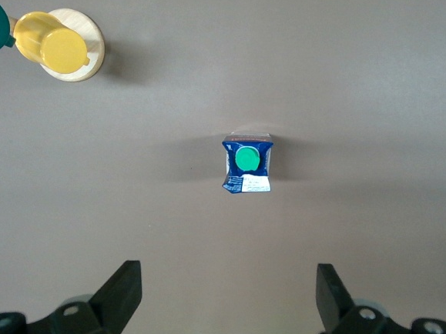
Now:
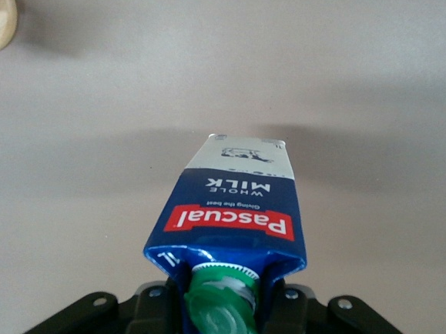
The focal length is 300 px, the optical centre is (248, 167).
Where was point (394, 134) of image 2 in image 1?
[375, 144]
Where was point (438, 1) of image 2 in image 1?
[400, 52]
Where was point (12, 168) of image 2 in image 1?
[81, 168]
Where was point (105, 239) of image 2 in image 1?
[148, 228]
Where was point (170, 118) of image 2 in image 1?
[209, 130]
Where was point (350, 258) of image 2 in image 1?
[345, 244]
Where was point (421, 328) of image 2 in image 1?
[406, 306]
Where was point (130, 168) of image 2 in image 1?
[175, 168]
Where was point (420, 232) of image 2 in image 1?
[400, 222]
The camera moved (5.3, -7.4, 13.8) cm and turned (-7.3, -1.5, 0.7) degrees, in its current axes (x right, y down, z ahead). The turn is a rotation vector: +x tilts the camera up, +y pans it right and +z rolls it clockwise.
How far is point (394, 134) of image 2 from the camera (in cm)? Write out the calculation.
Match in image 1: (375, 144)
Lens distortion: small
Without the rotation = (375, 144) rotated by (7.3, 1.5, -0.7) degrees = (386, 103)
Disparity in y = 103 - 134 = -31 px
Pixels from centre = 103 - 167 = -64 px
Depth = (focal length * move down - pixels from centre * move ahead) / disparity = (300 * (-7.4) - (-64) * 13.8) / (-31) = (-2220 - (-883.2)) / (-31) = -1336.8 / (-31) = 43.1 cm
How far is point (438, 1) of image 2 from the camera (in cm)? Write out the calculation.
Match in image 1: (400, 52)
Lens distortion: small
Without the rotation = (400, 52) rotated by (7.3, 1.5, -0.7) degrees = (418, 1)
Disparity in x = 418 - 438 = -20 px
Pixels from centre = 418 - 248 = 170 px
Depth = (focal length * move right - pixels from centre * move ahead) / disparity = (300 * 5.3 - 170 * 13.8) / (-20) = (1590 - 2346) / (-20) = -756 / (-20) = 37.8 cm
